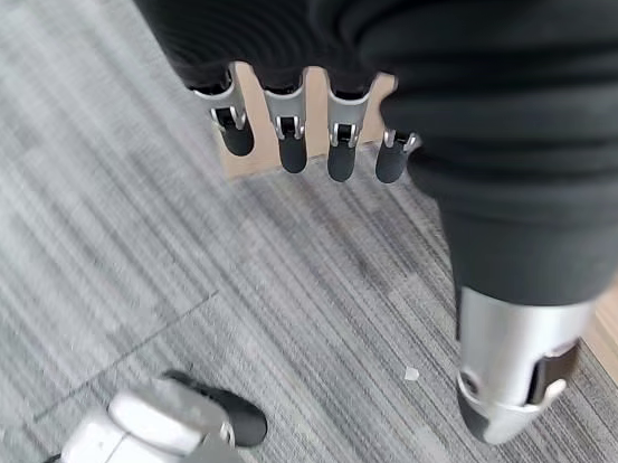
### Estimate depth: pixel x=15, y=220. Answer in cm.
55.2 centimeters.

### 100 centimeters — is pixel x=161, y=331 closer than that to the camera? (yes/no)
Yes.

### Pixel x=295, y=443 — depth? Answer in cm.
54.2 centimeters.

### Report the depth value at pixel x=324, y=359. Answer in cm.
58.0 centimeters.

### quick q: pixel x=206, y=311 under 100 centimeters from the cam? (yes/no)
Yes.

